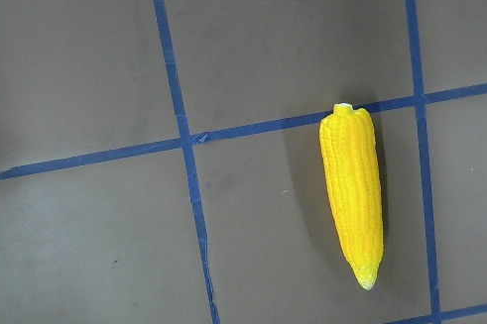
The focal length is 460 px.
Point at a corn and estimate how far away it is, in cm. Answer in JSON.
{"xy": [347, 139], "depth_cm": 42.3}
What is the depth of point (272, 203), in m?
0.479
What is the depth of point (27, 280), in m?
0.483
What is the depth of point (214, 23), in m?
0.441
